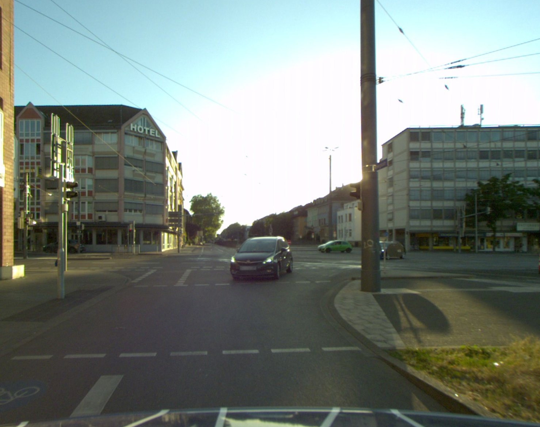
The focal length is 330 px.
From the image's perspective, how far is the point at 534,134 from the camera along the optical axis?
2355 inches

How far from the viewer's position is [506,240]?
5858 cm

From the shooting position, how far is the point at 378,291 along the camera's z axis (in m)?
9.26

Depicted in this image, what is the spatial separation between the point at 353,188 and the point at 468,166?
56232 mm

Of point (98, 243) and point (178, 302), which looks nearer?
point (178, 302)

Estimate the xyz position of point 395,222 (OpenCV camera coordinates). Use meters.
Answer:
(20.76, 1.93, 60.93)

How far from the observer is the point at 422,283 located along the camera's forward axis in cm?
1228

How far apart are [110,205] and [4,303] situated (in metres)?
36.7

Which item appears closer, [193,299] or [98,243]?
[193,299]

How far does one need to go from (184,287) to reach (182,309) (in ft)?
13.2

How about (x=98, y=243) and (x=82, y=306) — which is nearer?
(x=82, y=306)

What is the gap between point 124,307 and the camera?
7.78m

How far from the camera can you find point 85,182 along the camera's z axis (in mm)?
40836

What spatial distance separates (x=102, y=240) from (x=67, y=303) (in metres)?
45.1

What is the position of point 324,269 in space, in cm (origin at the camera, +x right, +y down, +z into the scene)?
(263, 299, 1776)

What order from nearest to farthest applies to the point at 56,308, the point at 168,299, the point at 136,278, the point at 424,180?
the point at 56,308 < the point at 168,299 < the point at 136,278 < the point at 424,180

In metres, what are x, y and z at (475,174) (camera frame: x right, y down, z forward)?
(31.35, -5.76, 58.33)

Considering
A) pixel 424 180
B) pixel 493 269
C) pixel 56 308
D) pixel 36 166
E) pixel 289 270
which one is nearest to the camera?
pixel 56 308

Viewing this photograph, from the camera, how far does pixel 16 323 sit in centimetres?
593

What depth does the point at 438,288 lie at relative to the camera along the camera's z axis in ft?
36.2

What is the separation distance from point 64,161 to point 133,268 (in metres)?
6.58

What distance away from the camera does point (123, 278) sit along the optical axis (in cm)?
1309

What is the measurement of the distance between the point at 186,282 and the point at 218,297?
3.73 m
